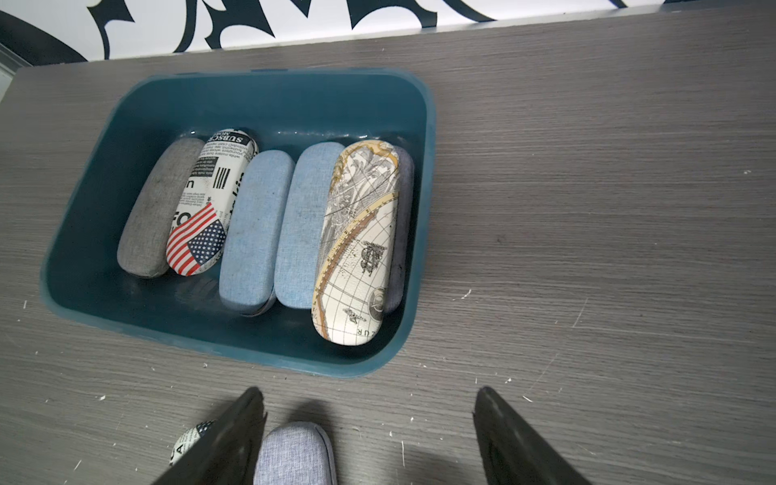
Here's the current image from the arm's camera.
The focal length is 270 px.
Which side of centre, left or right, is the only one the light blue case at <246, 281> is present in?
left
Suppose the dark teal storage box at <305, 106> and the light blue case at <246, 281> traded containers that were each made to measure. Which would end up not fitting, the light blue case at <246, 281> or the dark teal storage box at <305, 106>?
the dark teal storage box
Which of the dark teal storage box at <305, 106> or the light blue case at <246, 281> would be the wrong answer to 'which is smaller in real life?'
the dark teal storage box
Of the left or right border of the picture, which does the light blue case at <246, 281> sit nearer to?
left
